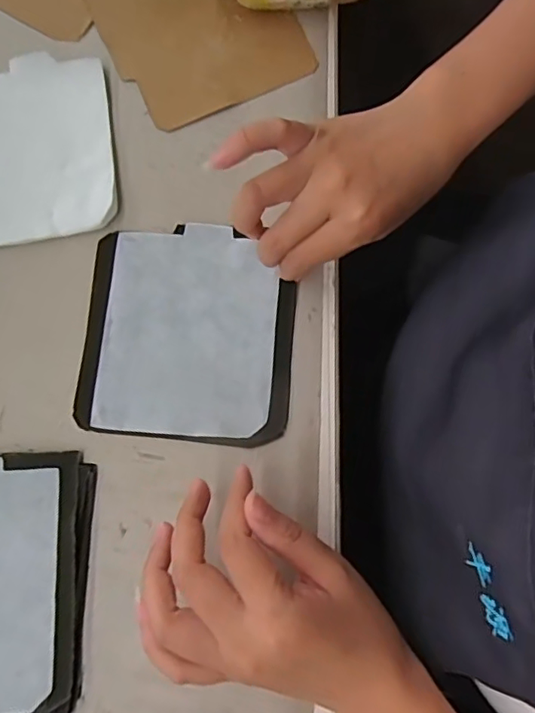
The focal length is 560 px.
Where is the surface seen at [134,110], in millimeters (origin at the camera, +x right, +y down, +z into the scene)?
(-94, -175, 379)

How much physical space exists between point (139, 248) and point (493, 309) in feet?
0.725

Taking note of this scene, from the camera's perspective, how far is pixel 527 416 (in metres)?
0.239

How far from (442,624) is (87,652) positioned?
19.6 cm

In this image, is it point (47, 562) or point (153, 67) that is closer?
point (47, 562)

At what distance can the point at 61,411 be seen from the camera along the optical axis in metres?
0.353

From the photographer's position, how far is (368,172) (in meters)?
0.287

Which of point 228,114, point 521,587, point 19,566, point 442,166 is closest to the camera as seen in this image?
point 521,587

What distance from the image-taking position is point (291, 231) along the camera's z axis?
11.85 inches

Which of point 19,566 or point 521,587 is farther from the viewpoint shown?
point 19,566

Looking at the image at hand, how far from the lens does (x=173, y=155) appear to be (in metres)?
0.376

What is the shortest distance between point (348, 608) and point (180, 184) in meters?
0.272

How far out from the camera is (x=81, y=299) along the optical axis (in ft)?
1.182

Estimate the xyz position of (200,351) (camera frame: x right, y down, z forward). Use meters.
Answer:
(-0.043, -0.004, 0.356)

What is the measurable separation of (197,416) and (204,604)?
10.6 centimetres

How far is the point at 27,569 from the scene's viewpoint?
1.106 feet

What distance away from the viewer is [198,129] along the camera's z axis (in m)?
0.376

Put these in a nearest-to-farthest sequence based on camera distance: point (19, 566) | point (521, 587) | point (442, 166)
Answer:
point (521, 587) → point (442, 166) → point (19, 566)

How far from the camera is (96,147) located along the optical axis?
37.4 cm

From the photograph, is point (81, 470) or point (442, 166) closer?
point (442, 166)

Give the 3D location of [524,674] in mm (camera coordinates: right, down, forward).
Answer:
(103, 126, 240)

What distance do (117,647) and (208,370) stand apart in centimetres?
16.3

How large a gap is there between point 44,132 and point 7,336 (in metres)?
0.142
